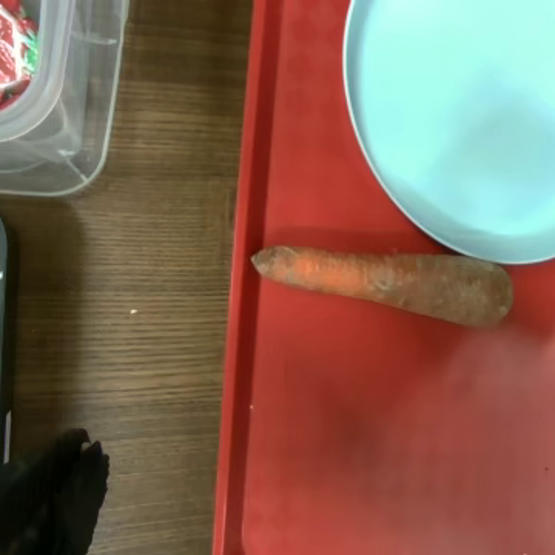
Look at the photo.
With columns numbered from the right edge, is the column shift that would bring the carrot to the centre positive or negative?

Positive.

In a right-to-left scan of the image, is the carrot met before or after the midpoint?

Before.

